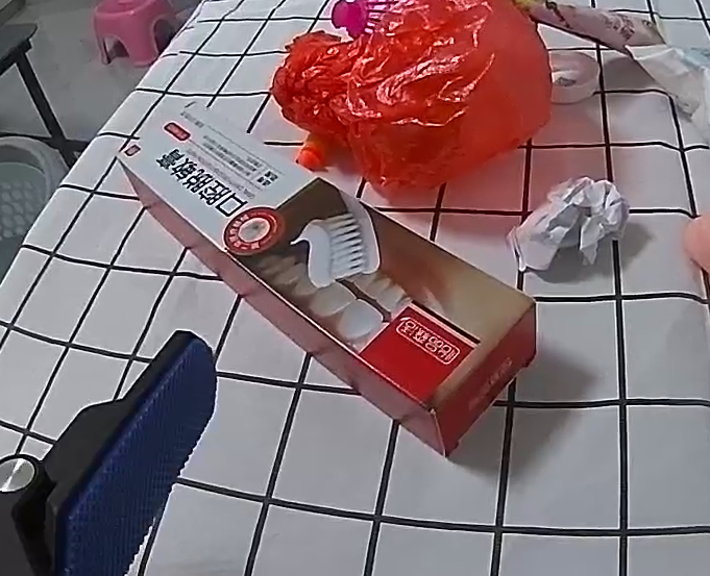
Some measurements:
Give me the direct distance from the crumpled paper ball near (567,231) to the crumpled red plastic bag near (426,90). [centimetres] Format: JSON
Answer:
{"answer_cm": 7.9}
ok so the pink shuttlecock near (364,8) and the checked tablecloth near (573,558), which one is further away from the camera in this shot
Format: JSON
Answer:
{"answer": "pink shuttlecock"}
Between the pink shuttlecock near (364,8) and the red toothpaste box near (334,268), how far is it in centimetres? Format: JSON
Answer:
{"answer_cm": 13.9}
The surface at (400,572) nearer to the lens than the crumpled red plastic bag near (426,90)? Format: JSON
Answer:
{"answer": true}
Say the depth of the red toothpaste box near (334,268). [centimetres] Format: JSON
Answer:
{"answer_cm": 22.7}
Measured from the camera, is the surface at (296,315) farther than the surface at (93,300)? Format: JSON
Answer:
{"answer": false}
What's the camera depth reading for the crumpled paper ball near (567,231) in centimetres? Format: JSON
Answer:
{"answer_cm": 23.6}
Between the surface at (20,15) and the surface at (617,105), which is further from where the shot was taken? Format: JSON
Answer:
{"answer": "surface at (20,15)"}
